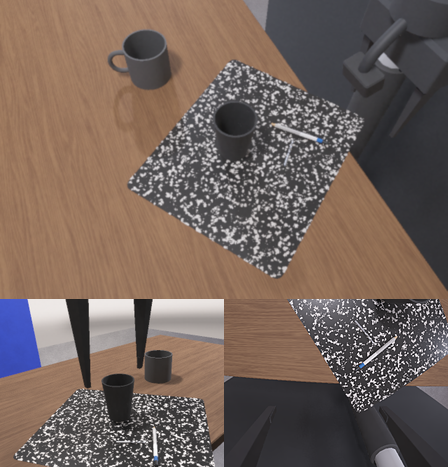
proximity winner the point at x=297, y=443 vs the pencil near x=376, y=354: the pencil near x=376, y=354
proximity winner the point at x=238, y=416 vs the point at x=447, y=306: the point at x=447, y=306
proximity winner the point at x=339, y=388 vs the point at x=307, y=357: the point at x=307, y=357
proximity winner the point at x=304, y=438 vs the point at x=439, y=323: the point at x=439, y=323
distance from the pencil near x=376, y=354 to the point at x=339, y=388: 82 cm
